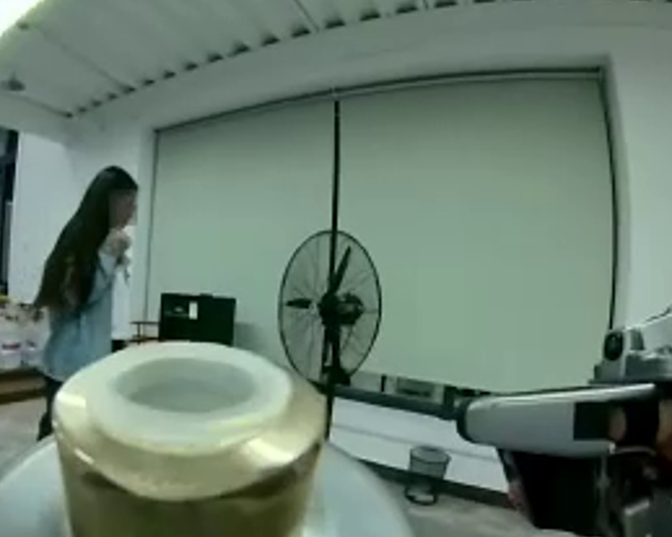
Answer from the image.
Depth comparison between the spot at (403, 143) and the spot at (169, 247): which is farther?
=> The spot at (169, 247).
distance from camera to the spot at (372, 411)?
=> 257 cm.
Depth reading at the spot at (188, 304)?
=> 245 cm.
